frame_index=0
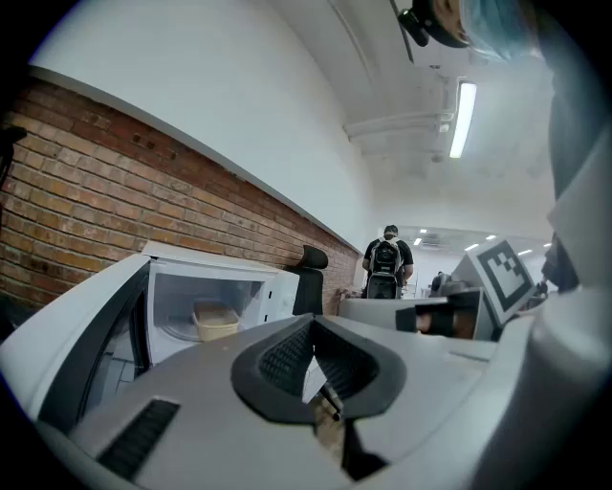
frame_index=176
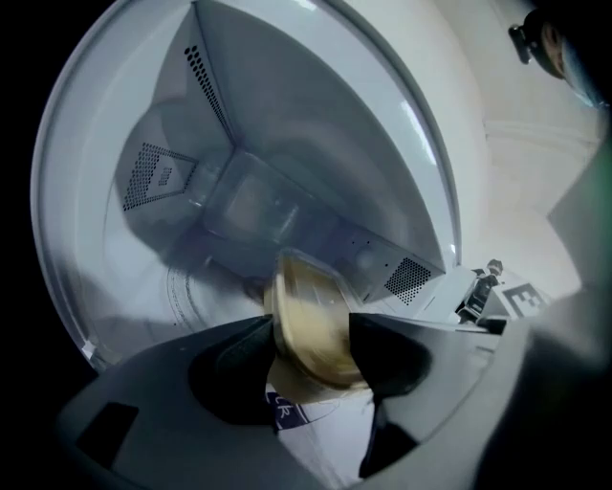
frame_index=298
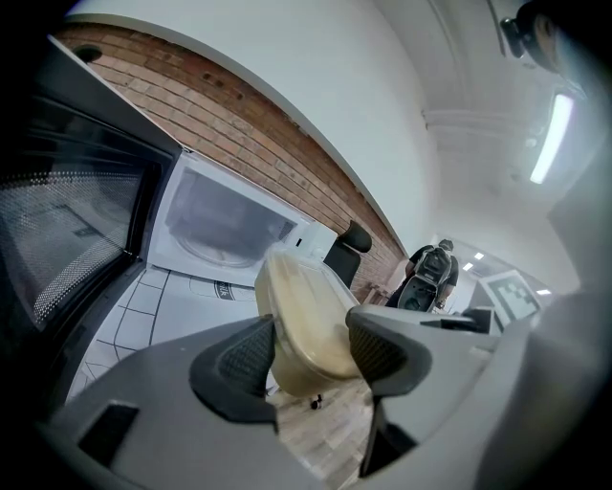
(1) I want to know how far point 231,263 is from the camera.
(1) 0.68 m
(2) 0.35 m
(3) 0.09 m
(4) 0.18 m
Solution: (2)
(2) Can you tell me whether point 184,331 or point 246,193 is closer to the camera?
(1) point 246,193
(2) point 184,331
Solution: (2)
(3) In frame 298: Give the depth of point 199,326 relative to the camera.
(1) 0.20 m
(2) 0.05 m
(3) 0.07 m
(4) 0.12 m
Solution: (1)
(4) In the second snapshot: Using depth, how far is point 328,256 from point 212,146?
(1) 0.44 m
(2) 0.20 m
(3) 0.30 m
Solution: (3)
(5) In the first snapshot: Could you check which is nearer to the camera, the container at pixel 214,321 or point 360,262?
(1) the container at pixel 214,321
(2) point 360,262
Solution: (1)
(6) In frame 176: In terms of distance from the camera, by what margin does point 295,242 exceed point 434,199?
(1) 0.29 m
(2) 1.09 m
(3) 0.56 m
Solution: (1)
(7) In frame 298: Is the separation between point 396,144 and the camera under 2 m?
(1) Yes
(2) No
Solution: (1)
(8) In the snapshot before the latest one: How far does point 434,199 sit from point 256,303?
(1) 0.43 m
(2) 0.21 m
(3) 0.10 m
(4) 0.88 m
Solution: (2)
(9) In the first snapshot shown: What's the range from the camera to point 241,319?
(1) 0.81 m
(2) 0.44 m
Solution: (2)
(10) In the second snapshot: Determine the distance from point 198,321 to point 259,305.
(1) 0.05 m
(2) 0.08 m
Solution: (2)
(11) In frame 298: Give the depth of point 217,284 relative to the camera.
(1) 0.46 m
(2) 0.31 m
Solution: (2)
